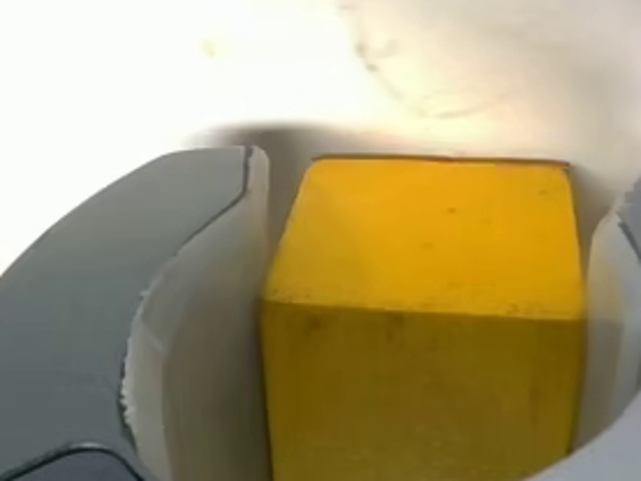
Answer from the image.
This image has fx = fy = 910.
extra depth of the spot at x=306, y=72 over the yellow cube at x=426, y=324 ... 31 millimeters
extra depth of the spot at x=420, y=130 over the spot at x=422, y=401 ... 27 millimeters
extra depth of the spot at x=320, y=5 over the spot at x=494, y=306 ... 26 millimeters
